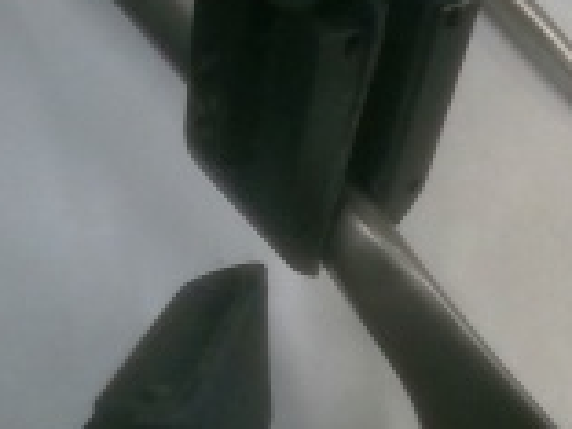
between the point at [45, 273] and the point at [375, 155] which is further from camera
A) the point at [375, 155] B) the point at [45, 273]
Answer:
B) the point at [45, 273]
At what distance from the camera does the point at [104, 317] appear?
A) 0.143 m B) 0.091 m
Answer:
A) 0.143 m
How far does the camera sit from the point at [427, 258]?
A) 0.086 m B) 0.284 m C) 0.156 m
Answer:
C) 0.156 m
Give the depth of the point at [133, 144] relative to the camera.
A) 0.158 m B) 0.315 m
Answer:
A) 0.158 m
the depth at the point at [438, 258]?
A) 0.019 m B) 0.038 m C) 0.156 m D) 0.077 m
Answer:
C) 0.156 m
